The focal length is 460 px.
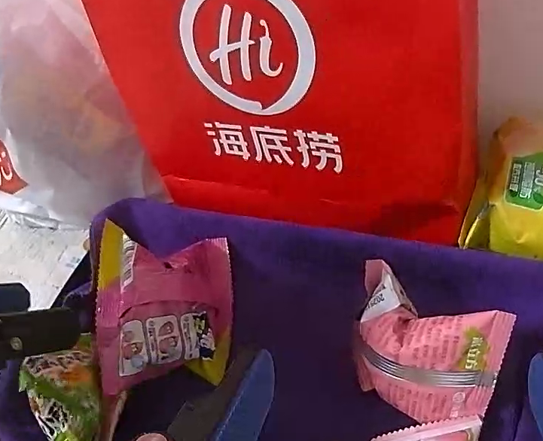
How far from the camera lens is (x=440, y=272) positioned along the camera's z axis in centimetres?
25.3

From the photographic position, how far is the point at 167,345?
0.247 meters

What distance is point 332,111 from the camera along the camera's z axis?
231 millimetres

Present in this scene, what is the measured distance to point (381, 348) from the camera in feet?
0.663

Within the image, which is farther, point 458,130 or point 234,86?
point 234,86

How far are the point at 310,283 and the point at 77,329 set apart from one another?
155mm

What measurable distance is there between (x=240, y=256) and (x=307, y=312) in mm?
67

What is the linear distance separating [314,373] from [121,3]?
0.241 metres

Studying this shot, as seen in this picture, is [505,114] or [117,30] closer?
[117,30]

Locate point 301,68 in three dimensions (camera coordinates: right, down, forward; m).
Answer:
(0.012, -0.075, 0.221)

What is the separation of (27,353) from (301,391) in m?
0.150

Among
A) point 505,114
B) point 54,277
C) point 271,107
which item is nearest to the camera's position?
point 271,107

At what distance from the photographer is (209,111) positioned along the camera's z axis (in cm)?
27.7

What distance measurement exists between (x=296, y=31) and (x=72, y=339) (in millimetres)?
173

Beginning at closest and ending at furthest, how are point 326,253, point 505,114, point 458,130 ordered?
point 458,130, point 326,253, point 505,114

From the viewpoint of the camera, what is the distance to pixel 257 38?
220mm

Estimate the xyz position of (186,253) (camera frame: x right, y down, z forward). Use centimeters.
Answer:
(-5.5, 2.1, 29.2)

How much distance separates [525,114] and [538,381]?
0.279 m

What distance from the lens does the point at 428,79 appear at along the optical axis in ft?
0.631

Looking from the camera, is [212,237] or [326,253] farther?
[212,237]

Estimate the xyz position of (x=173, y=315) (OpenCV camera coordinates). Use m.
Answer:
(-0.056, 0.051, 0.251)

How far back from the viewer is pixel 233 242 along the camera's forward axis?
322mm

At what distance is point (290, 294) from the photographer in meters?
0.297
